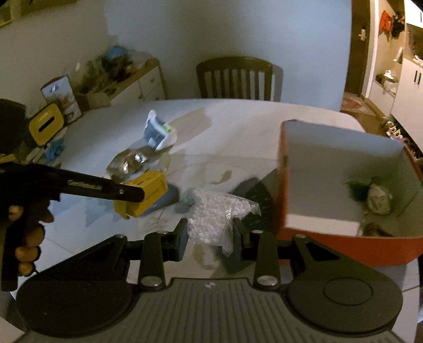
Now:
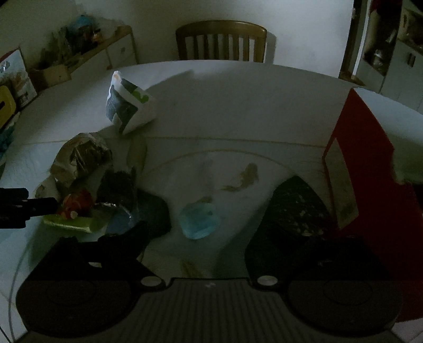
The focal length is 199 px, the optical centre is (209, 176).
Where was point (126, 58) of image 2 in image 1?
[155, 87]
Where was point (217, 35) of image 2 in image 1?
[231, 70]
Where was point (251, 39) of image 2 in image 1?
[260, 73]
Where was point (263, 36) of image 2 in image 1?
[270, 70]
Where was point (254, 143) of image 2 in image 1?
[233, 158]
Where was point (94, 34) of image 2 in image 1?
[128, 66]
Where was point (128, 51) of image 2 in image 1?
[156, 81]
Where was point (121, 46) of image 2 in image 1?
[151, 77]
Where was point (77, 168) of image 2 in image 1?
[127, 168]
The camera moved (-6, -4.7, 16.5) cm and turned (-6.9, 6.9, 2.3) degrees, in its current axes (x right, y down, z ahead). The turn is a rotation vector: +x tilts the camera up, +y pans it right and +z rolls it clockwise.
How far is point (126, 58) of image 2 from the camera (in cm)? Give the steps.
Match in image 1: (155, 87)
Lens distortion: too large to triangulate
Depth by eye ≈ 88.1 cm
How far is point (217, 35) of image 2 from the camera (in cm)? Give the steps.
Match in image 1: (231, 70)
Lens distortion: too large to triangulate
Depth by eye ≈ 82.7 cm
